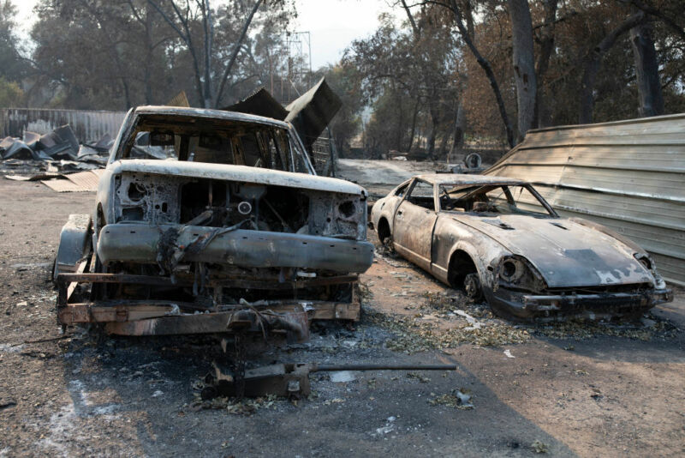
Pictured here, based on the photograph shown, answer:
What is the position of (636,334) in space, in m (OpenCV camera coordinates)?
(2.69, 0.96, 5.02)

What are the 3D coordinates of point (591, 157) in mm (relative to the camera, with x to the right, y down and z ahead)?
(4050, -1164, 8945)

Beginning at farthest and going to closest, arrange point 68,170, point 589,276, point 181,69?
point 181,69, point 68,170, point 589,276

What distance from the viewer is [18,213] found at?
10328mm

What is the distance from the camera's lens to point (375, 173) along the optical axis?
19.2m

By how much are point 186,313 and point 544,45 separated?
1559 cm

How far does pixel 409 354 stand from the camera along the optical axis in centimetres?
428

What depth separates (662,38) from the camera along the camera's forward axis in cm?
1862

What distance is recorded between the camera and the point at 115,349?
3996mm

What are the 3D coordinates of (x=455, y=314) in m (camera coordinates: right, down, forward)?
(1.11, 0.84, 5.41)

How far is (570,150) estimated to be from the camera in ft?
31.3

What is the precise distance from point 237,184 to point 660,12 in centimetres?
1393

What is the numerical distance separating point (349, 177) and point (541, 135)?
7910 millimetres

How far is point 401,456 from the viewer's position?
2789 mm

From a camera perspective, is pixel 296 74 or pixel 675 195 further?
pixel 296 74

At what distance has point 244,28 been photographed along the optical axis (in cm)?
2453

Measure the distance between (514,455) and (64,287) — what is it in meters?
2.92

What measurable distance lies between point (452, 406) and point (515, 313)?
72.1 inches

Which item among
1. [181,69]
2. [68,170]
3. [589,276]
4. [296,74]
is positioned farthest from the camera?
[181,69]

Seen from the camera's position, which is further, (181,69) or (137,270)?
(181,69)

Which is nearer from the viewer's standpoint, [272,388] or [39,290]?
[272,388]

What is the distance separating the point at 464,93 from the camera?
2142 cm

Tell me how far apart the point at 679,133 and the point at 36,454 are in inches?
317
